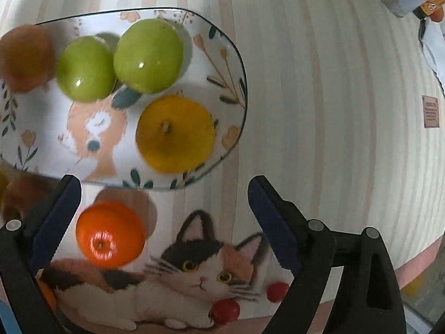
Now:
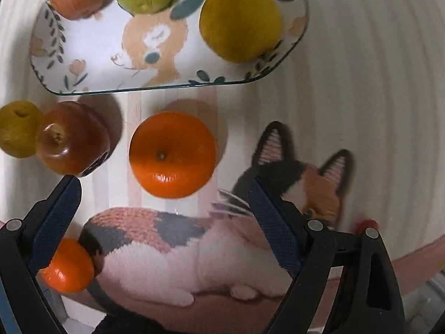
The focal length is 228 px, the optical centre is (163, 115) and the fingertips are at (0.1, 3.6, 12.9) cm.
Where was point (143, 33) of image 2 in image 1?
[86, 117]
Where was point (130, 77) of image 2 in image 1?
[74, 164]
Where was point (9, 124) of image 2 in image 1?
out of view
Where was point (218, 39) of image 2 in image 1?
[151, 158]
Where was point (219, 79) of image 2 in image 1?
[148, 183]
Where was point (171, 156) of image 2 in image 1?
[107, 244]
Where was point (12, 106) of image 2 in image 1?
out of view
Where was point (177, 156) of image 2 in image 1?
[112, 245]
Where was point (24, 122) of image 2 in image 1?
out of view
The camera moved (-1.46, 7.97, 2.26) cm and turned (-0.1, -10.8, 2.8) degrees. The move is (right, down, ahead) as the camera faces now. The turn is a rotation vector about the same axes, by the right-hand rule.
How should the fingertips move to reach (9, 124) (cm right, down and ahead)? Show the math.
Same point in image 1: out of view, so can't triangulate
Estimated depth ≈ 18.3 cm
Right of the camera ≈ -14.9 cm
Down from the camera ≈ 0.9 cm
Offset = (right, down, depth) − fingertips = (-14.9, 0.9, 18.3) − (0.1, 3.6, 12.9) = (-15.0, -2.7, 5.4) cm
Is that point where the fingertips would close? no
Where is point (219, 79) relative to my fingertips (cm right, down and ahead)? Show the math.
Same point in image 1: (148, 183)
Lens distortion: small
With the camera's turn undone = (148, 183) rotated by (0.1, 10.8, -2.8) degrees = (194, 183)
Disparity in y = 183 − 79 = 104 px
Pixels from centre = 183 − 115 = 68 px
Depth = (focal length × move down − pixels from centre × move ahead) ÷ disparity = (228 × 7.97 − 68 × 2.26) ÷ 104 = (1817.16 − 153.68) ÷ 104 = 1663.48 ÷ 104 = 16.0 cm
Right of the camera ≈ 4.1 cm
Down from the camera ≈ -2.7 cm
Offset = (right, down, depth) − fingertips = (4.1, -2.7, 16.0) − (0.1, 3.6, 12.9) = (4.0, -6.3, 3.1) cm
Is that point where the fingertips would close? no
